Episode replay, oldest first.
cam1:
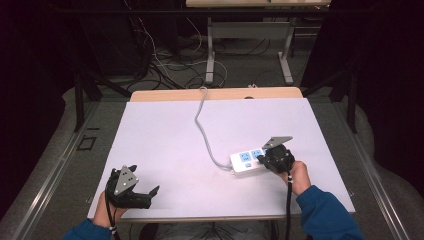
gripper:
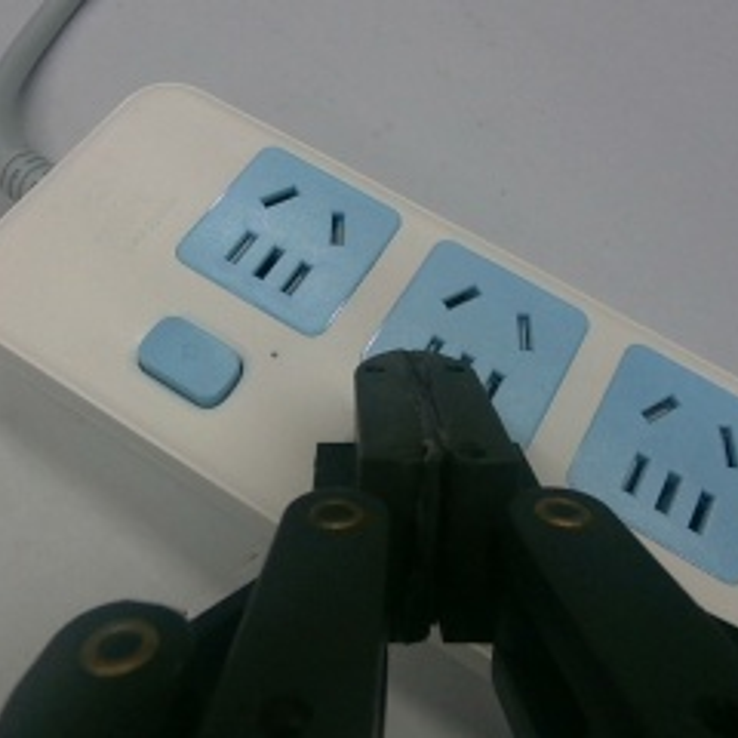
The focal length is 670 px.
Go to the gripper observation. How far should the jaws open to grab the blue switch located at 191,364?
0.5 inches

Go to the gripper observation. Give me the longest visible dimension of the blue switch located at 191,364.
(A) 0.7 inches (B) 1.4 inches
(A) 0.7 inches

